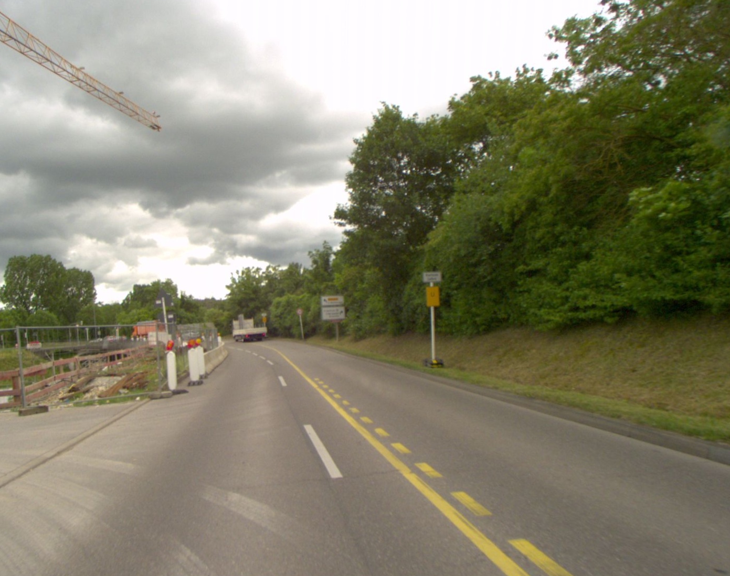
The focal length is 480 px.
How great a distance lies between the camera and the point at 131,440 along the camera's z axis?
23.8 ft

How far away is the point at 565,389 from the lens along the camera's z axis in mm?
10503

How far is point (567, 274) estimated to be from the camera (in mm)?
12609

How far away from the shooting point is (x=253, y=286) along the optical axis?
65.5m

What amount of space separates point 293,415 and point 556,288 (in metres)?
7.35

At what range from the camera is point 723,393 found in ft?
26.0

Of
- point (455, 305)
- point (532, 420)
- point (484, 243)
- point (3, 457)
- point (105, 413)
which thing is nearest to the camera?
point (3, 457)

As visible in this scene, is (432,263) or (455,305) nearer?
(455,305)

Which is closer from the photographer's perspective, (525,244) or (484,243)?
(525,244)

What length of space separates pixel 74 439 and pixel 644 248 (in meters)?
10.5

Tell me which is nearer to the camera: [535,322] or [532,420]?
[532,420]

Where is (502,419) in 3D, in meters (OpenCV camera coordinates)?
(2.17, 2.22, 8.45)

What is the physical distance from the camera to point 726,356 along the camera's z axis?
8656mm

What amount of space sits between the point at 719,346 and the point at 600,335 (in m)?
2.95

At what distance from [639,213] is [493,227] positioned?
312 centimetres

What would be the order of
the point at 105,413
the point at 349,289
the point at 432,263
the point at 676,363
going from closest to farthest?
the point at 676,363 → the point at 105,413 → the point at 432,263 → the point at 349,289

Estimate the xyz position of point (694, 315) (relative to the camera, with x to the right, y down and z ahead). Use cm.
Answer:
(566, 59, 1006)

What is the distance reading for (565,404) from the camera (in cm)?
855

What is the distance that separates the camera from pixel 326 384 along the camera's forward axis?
1403cm

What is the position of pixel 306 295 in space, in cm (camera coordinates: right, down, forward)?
(-685, 85, 5306)

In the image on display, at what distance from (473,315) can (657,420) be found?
914 cm

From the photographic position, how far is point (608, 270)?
11.6 meters

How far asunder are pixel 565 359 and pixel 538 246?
3076mm
